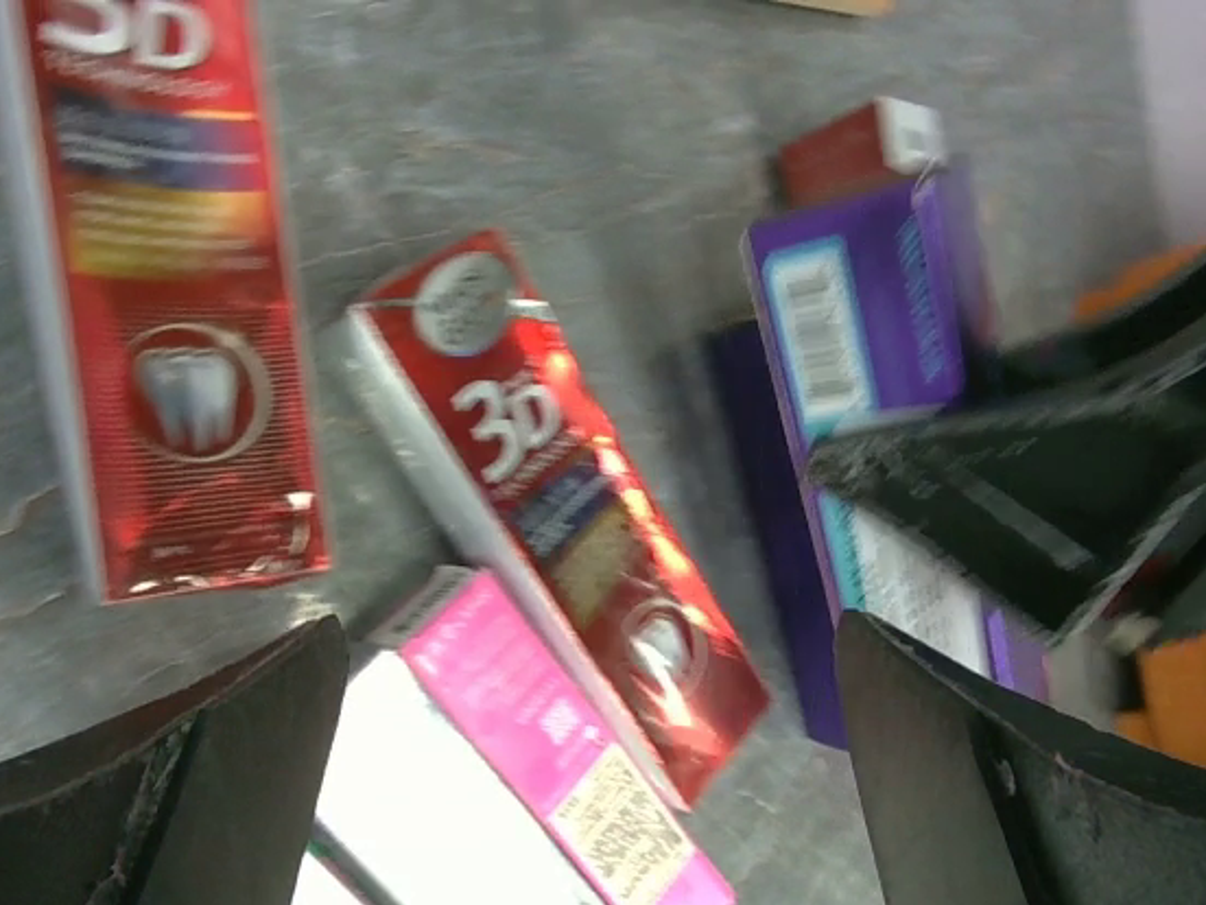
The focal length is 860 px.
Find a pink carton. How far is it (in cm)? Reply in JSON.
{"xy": [462, 635], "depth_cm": 25.5}
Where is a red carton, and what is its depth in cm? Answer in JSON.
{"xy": [132, 103], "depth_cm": 20.5}
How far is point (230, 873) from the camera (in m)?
0.10
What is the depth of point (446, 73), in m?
0.30
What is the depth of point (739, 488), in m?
0.37
